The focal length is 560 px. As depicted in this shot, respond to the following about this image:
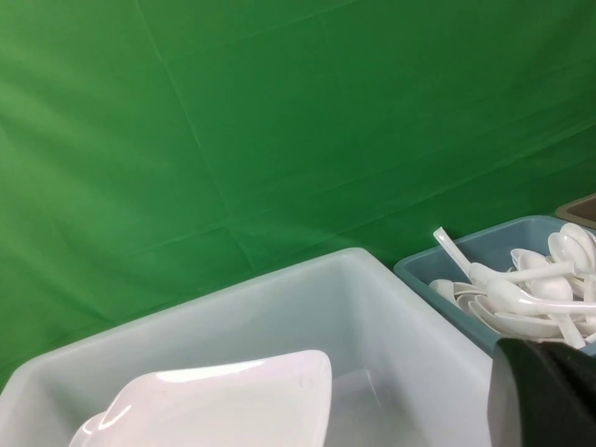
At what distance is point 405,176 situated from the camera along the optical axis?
0.73 meters

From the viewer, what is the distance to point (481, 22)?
2.284 ft

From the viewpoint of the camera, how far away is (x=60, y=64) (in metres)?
0.61

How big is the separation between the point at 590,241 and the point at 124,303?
0.55 metres

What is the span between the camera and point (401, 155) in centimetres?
72.0

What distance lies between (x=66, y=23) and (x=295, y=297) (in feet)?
1.26

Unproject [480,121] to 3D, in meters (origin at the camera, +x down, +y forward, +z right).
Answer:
(-0.134, 0.732, 0.241)

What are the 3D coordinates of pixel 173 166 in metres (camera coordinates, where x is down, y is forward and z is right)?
(-0.066, 0.660, -0.144)

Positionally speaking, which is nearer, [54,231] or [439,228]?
[54,231]

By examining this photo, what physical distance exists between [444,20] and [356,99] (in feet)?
0.47

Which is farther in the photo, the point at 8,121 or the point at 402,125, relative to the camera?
the point at 402,125

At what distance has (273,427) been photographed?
0.52 m

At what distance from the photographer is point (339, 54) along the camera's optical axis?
669 millimetres

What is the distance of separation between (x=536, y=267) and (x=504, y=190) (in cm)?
15.8

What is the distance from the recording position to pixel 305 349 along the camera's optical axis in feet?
2.23

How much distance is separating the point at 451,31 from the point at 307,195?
0.885ft

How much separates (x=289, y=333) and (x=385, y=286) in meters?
0.16

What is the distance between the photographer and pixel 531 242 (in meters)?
0.77

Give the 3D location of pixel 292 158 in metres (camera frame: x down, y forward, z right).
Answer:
(-0.080, 0.689, -0.007)

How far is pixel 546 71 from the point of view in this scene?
0.73 meters

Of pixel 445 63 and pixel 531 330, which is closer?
pixel 531 330
